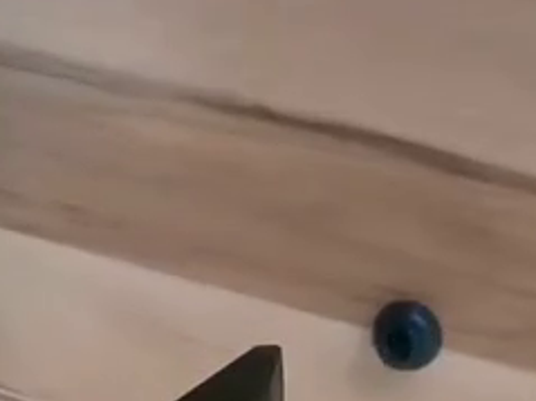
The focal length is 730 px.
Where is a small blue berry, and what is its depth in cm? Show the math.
Location: (407, 332)
Edges: (371, 334), (442, 334)
Size in the image = 442 − 371 = 71 px
Actual size ≈ 1.6 cm
Distance = focal length × actual size ÷ size in the image = 730 × 1.6 ÷ 71 = 16.5 cm
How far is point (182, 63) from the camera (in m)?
0.142
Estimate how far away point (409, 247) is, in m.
0.156
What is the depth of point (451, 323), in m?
0.163
